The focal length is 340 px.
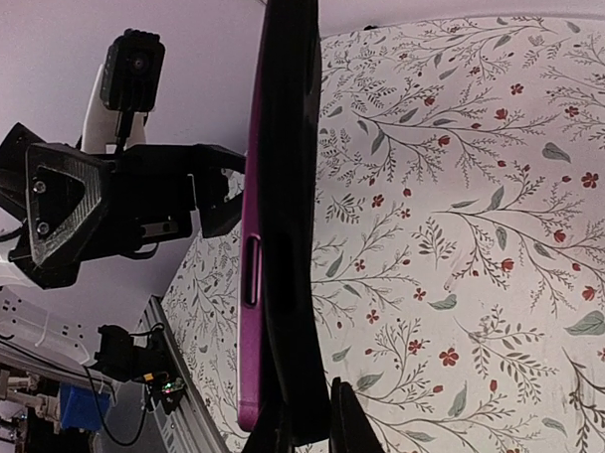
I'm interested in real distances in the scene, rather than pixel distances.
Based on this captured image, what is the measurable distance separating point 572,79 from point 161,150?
1.298 feet

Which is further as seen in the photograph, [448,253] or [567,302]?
[448,253]

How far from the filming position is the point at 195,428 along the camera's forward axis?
1.451ft

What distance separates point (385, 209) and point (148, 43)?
29.2 cm

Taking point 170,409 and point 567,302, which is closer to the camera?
point 567,302

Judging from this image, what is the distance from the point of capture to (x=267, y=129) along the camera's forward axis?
74 mm

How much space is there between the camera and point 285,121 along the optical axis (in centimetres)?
7.4

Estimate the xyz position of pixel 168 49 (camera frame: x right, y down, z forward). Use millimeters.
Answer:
(-276, -364, 595)

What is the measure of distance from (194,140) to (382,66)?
420mm

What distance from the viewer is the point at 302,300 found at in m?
0.077

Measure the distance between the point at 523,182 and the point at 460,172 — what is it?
72 mm

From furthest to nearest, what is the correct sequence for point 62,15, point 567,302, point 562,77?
point 62,15 → point 562,77 → point 567,302

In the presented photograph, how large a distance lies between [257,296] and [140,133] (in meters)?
0.195

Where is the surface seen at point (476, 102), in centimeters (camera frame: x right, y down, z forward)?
(20.1, -14.3, 34.0)

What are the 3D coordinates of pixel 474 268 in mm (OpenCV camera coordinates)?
(153, 38, 275)

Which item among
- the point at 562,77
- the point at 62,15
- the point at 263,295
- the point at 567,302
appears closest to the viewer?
the point at 263,295

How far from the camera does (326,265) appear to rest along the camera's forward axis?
404 mm

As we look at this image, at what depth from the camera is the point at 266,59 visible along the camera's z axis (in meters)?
0.075

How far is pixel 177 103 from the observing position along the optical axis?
0.647 meters

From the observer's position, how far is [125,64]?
0.579 feet

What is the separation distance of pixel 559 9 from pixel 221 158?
0.460 meters

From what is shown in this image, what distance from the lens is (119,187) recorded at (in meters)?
0.196

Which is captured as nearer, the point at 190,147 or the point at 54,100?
the point at 190,147
